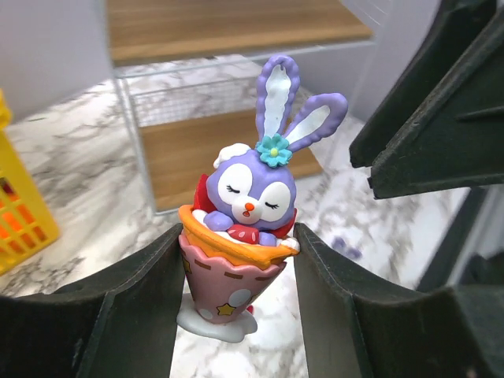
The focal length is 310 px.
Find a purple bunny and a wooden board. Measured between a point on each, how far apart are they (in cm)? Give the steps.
Purple bunny: pixel (250, 188), depth ~ 11.7 cm
Wooden board: pixel (150, 31), depth ~ 32.3 cm
Gap in the image plane ~ 20.1 cm
Depth gap = 32.3 - 11.7 = 20.6 cm
Straight-line distance = sqrt(gap in the image plane**2 + depth gap**2) = sqrt(20.1**2 + 20.6**2) = 28.8 cm
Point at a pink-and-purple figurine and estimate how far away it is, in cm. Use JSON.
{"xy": [237, 243], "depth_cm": 11.0}
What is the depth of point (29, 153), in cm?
52.6
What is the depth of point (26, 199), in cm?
34.6
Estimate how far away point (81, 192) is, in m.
0.490
